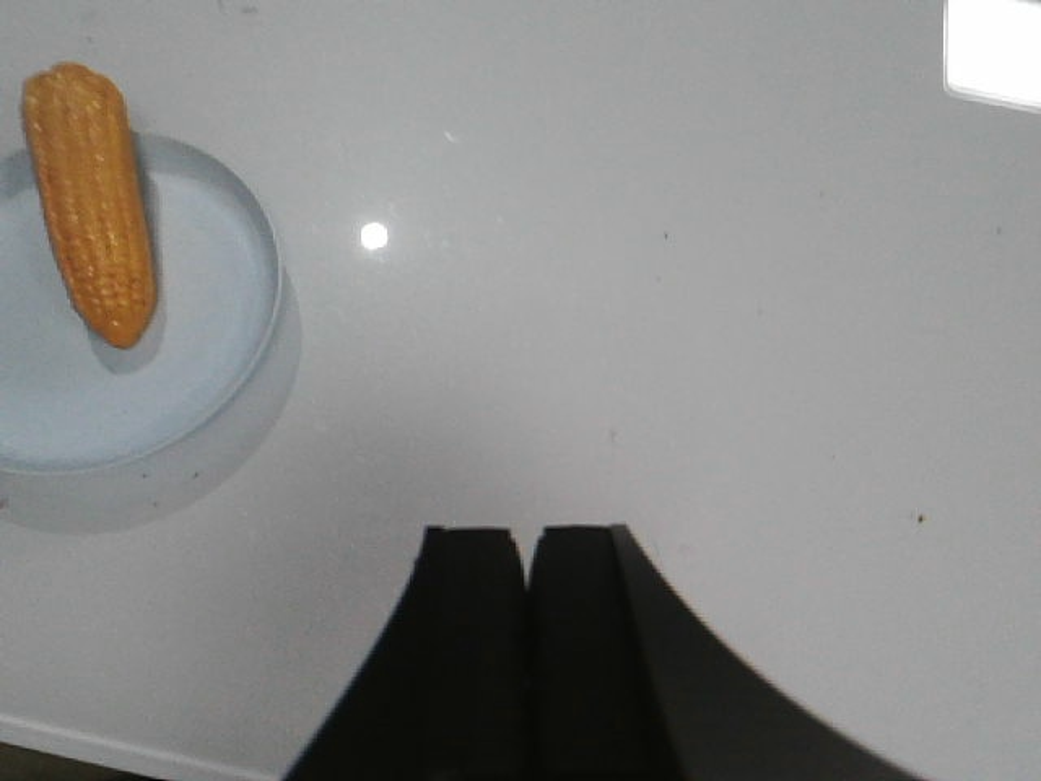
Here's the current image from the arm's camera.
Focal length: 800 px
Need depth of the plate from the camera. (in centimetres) Depth: 40.5 centimetres.
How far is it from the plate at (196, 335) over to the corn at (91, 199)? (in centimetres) roughly 7.8 centimetres
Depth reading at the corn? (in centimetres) About 37.8 centimetres from the camera.
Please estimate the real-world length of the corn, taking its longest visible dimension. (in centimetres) That's around 14.0 centimetres.
